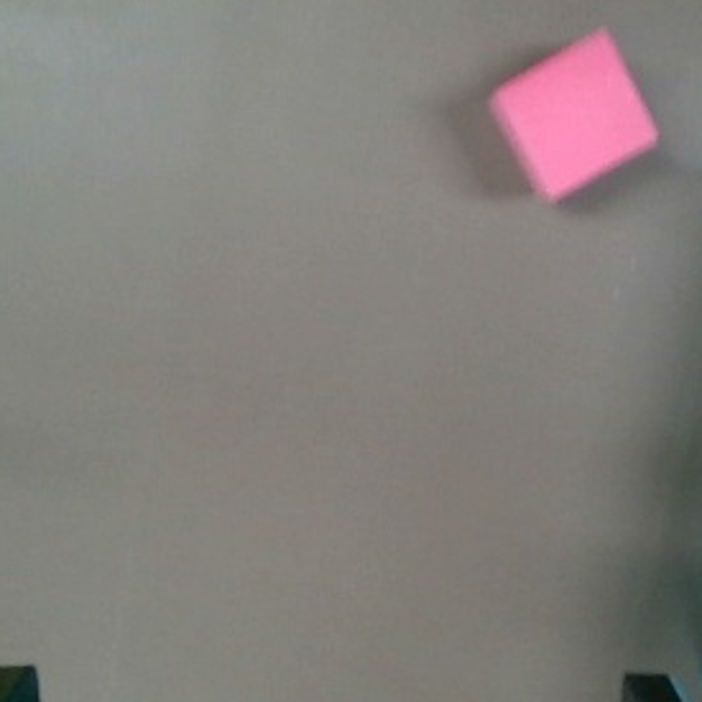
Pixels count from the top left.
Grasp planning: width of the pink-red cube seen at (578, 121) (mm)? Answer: 66 millimetres.
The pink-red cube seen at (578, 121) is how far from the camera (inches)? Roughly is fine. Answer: 19 inches.
